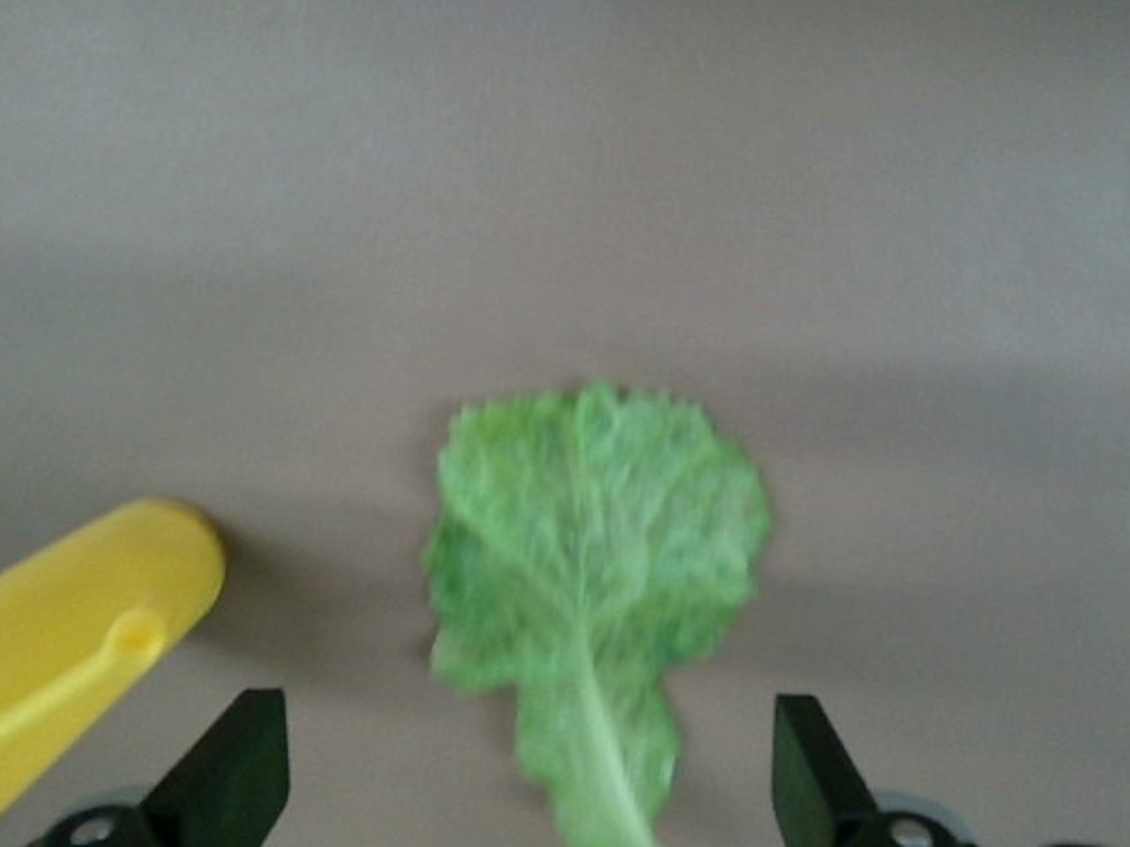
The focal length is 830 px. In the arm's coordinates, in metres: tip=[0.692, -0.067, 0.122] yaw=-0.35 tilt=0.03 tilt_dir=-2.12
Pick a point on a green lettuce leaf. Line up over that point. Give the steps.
Green lettuce leaf: at (602, 525)
Where the gripper would land: (557, 544)
Error right in the image ~ 0.014 m
Error up in the image ~ 0.004 m
Image right, in the arm's axes = (cos(yaw), sin(yaw)) = (cos(-0.35), sin(-0.35)) = (0.939, -0.343)
Image up, in the arm's axes = (-sin(yaw), cos(yaw)) = (0.343, 0.939)
Move = error right * image right + error up * image up = 0.014 * (0.939, -0.343) + 0.004 * (0.343, 0.939) = (0.015, -0.001) m
Target = tip + move = (0.692, -0.067) + (0.015, -0.001) = (0.707, -0.068) m
Length of the move = sqrt(0.015**2 + (-0.001)**2) = 0.015 m
Lined up before moving (within 0.02 m)? 0.015 < 0.02, so yes
